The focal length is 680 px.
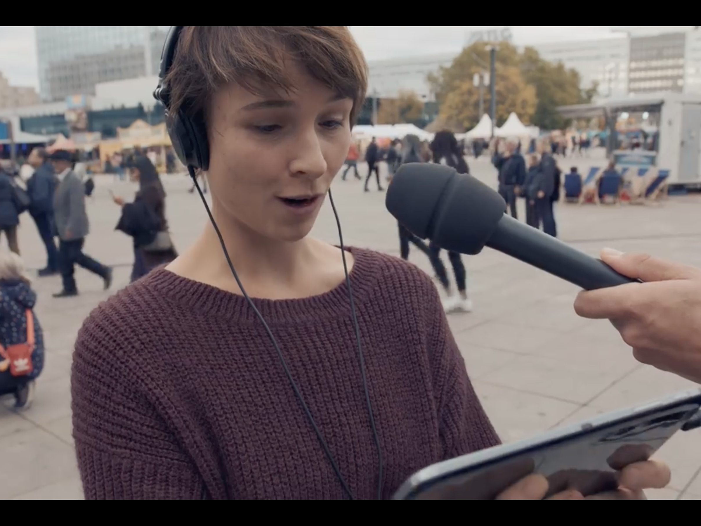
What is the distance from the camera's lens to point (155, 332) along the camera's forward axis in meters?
1.12

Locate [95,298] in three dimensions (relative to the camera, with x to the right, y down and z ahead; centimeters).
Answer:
(-288, 40, 757)

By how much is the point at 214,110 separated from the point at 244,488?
630 mm

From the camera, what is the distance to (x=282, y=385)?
3.82 feet

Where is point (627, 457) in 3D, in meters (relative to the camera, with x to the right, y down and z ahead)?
(0.43, 0.30, 1.06)

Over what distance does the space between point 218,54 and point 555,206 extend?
15299 mm

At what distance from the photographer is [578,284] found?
973 mm

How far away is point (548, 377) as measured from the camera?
4.83 meters

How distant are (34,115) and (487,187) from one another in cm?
7319

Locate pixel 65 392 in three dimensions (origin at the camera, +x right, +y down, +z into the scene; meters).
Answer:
(-2.01, 0.91, 4.73)

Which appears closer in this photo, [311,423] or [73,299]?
[311,423]

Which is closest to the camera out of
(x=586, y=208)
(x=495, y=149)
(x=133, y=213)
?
(x=133, y=213)

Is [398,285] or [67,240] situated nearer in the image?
[398,285]

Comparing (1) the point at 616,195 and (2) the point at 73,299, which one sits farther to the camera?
(1) the point at 616,195

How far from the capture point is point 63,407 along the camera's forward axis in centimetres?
447

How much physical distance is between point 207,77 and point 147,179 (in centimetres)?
527

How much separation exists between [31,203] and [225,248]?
893cm

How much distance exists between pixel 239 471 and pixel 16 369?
3877 mm

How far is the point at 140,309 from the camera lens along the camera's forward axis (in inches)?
45.2

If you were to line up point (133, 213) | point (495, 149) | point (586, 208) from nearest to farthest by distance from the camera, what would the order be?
point (133, 213)
point (586, 208)
point (495, 149)

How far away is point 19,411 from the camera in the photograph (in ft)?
14.6

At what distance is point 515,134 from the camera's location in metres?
34.5

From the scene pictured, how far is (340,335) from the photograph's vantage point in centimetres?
126
